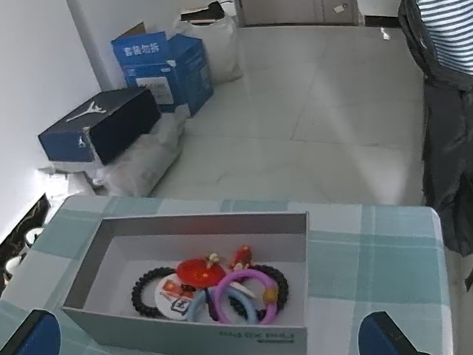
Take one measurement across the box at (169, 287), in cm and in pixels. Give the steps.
Real size ~ 19.4 cm
Edges: (70, 287), (306, 287)
Apparent size = 306 - 70 = 236 px
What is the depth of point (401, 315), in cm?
24.6
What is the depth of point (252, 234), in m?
0.294
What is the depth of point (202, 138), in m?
1.313
